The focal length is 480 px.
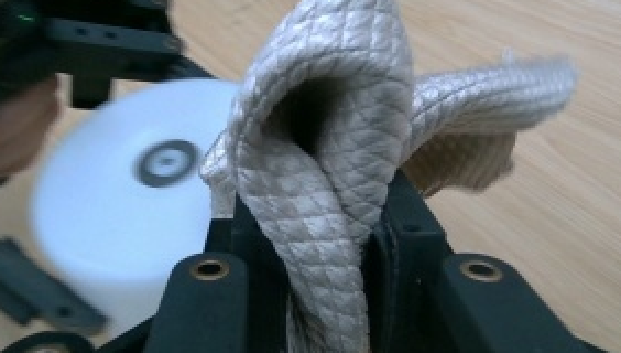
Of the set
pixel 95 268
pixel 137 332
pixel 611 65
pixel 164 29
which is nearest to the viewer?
pixel 137 332

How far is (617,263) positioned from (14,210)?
338 millimetres

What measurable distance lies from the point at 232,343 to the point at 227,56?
358 millimetres

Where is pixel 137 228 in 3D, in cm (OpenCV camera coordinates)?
(-3.9, 1.2, 10.7)

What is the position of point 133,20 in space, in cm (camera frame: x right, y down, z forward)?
(-7.0, -6.1, 18.3)

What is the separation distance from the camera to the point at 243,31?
1.351 ft

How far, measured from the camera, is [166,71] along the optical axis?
18.4 centimetres

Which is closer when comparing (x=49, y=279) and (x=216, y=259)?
(x=216, y=259)

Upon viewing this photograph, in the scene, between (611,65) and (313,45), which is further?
(611,65)

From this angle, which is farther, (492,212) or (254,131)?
(492,212)

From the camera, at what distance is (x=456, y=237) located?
25.4 cm

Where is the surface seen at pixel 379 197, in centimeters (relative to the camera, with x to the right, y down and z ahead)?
(1.1, 0.3, 8.1)

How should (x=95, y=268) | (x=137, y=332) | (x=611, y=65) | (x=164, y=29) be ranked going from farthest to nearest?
(x=611, y=65)
(x=164, y=29)
(x=95, y=268)
(x=137, y=332)

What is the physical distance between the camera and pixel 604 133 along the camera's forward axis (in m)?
0.30

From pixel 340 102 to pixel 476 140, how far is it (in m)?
0.05

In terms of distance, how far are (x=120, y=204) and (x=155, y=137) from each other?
0.078 feet

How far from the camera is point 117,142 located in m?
0.14

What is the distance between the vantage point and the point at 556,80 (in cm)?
10.3

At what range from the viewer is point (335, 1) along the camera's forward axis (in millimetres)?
72

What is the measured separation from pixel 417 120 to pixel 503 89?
19mm

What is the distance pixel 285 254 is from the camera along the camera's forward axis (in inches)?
3.04

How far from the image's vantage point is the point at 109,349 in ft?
0.21
